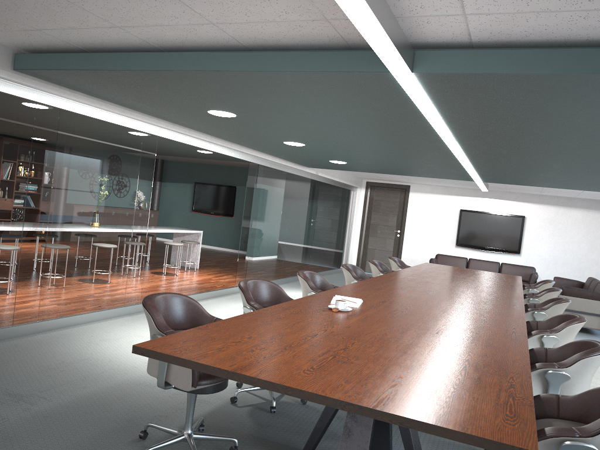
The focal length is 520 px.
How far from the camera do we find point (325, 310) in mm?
3072

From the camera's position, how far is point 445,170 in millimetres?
6927

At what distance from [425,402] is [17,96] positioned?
3.72 metres

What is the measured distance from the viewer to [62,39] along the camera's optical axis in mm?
3367

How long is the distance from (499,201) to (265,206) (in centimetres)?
572

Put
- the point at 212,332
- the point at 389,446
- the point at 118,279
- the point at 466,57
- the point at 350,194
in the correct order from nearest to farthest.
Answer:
the point at 212,332
the point at 466,57
the point at 389,446
the point at 118,279
the point at 350,194

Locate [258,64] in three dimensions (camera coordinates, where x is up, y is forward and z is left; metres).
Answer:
(0.91, 2.97, 0.24)

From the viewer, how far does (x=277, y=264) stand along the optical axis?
8.61 meters

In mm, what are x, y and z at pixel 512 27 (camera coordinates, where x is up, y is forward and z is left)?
(877, 2311, -945)

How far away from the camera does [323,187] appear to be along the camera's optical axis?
33.2ft

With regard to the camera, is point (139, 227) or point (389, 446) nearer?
point (389, 446)

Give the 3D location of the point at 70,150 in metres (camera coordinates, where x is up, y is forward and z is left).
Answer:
(0.63, 4.44, 1.96)

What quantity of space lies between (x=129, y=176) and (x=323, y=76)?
2.90m

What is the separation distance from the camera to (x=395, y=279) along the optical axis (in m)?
5.20

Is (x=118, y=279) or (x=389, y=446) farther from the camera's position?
(x=118, y=279)

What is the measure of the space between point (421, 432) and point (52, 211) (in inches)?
132

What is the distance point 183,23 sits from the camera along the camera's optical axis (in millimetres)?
2780

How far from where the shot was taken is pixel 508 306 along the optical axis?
4.17 m

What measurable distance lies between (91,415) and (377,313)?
175 cm

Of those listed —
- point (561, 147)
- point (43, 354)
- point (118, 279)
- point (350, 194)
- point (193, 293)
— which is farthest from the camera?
point (350, 194)

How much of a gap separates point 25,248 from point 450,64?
11.4 feet

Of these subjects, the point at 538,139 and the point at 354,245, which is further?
the point at 354,245

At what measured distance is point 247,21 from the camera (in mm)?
2629
